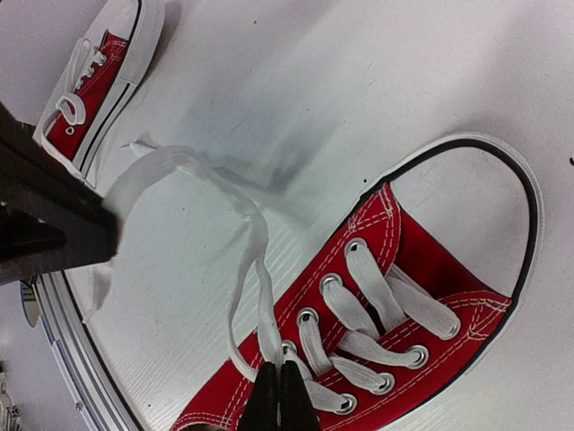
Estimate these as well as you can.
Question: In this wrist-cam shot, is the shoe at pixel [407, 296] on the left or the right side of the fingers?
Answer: Right!

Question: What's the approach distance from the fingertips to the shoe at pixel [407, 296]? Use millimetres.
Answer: Approx. 18 millimetres.

